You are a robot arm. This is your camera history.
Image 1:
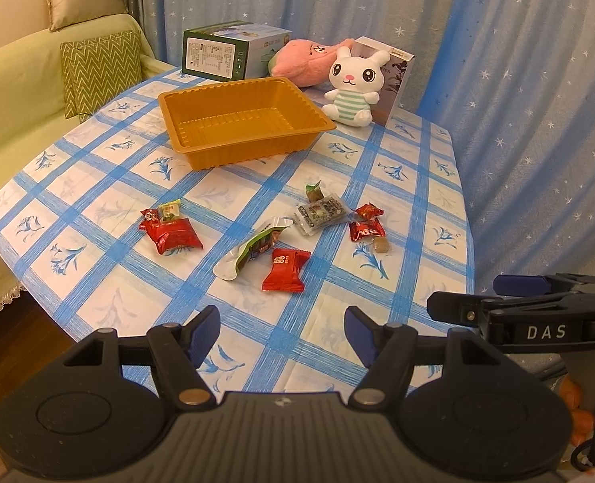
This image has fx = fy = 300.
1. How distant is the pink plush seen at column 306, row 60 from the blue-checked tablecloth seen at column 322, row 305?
60.0 cm.
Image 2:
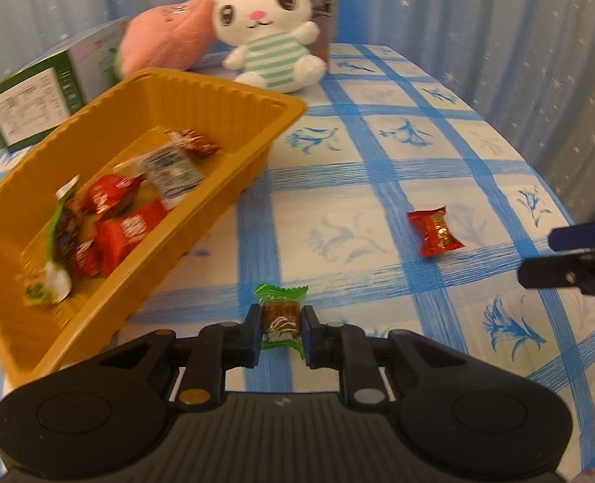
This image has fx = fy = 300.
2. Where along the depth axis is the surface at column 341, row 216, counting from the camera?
23.4 cm.
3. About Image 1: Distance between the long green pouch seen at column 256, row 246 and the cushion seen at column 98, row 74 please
126.5 cm.
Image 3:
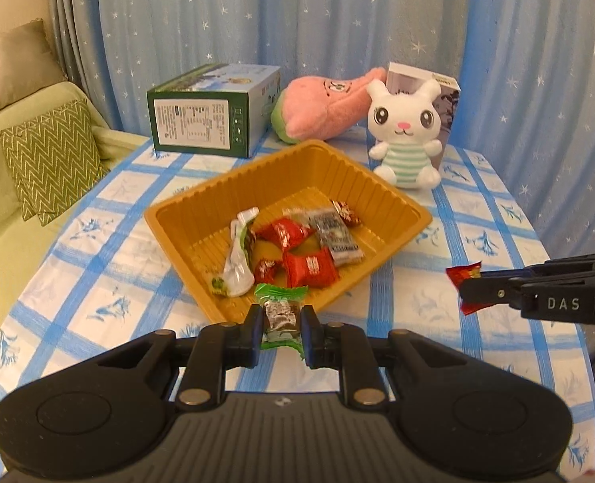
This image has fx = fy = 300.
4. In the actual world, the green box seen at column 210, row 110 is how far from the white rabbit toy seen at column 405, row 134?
32.8 cm.
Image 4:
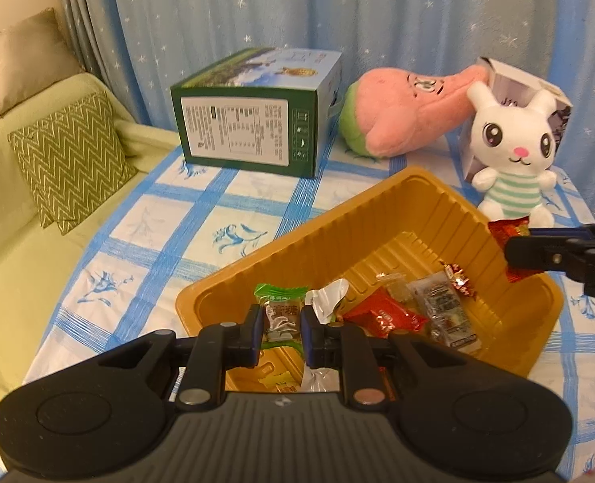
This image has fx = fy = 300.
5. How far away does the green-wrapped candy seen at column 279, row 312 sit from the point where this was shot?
14.9 cm.
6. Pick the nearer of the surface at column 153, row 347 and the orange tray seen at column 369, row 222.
The surface at column 153, row 347.
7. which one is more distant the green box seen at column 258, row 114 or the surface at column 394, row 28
The surface at column 394, row 28.
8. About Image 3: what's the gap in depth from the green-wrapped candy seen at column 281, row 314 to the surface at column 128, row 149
83.9 cm.
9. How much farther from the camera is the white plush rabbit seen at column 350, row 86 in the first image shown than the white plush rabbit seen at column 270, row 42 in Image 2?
27.4 cm.
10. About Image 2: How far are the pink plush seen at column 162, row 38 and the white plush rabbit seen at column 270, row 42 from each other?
17.1 cm.
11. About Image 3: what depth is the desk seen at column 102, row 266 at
32.6 cm.
